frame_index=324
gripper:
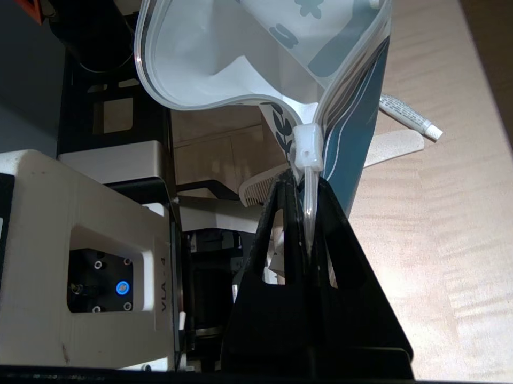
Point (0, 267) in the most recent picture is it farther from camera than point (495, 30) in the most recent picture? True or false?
False
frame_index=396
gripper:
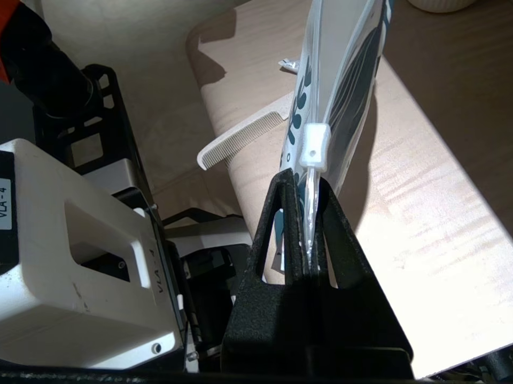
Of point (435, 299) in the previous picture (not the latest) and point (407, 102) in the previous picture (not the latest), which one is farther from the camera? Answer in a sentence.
The more distant is point (407, 102) in the previous picture (not the latest).
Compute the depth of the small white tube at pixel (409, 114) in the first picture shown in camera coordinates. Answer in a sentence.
It's about 0.291 meters away.
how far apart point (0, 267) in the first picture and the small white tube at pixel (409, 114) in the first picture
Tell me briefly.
About 0.304 meters, straight-line.
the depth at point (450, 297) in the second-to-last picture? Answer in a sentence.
I'd estimate 0.252 meters.
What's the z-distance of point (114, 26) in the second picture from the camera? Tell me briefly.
Estimated at 1.875 meters.
